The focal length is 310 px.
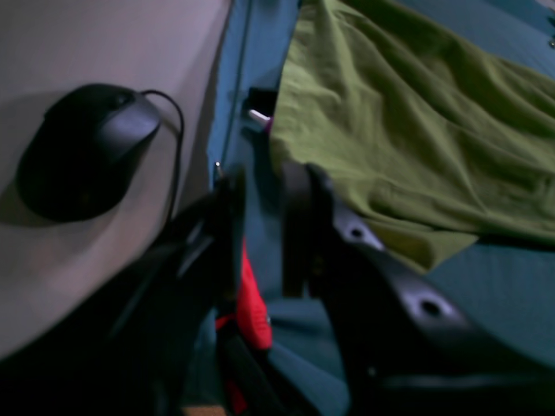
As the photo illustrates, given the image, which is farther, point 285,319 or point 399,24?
point 399,24

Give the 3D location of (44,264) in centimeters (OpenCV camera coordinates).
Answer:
(-14.2, 3.5, 18.9)

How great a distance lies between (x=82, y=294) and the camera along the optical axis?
189mm

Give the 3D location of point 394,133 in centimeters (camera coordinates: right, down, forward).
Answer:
(11.4, -7.3, 30.9)

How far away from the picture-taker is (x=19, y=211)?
7.67 inches

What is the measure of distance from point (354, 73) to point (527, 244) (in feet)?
0.832

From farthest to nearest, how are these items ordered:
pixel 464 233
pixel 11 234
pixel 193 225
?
1. pixel 464 233
2. pixel 11 234
3. pixel 193 225

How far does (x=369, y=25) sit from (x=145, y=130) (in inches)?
11.23

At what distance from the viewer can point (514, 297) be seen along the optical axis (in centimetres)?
29.8

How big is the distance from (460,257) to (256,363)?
0.727ft

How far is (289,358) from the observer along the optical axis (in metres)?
0.198

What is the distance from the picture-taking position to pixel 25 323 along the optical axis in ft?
0.574

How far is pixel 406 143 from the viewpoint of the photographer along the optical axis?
1.013 ft

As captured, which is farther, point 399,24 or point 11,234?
point 399,24

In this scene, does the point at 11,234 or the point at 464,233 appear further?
the point at 464,233

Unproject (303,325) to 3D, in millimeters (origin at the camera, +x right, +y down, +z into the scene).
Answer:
(19, 85, 227)

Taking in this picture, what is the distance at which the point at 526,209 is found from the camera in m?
0.327

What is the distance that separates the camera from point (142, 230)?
21.5 centimetres

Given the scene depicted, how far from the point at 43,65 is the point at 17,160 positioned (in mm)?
83

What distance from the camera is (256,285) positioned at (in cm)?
22.5

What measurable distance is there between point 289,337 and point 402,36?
1.158 ft

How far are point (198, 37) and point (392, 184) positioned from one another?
22.4cm

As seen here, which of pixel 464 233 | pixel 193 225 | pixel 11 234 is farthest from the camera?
pixel 464 233
